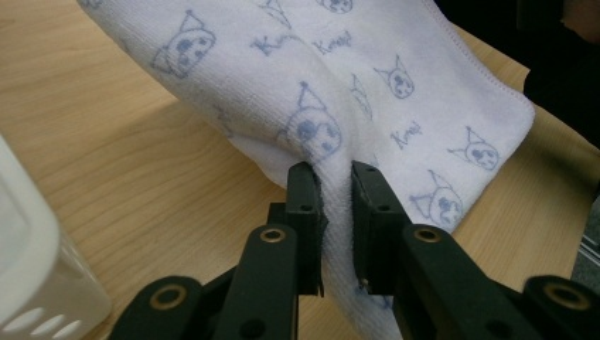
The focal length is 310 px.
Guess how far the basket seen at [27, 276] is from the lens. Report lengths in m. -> about 0.071 m
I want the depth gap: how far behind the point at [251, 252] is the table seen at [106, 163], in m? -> about 0.118 m
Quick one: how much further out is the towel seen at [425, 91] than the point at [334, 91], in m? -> about 0.074 m
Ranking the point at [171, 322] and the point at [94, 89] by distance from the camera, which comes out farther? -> the point at [94, 89]
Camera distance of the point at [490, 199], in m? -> about 0.226 m
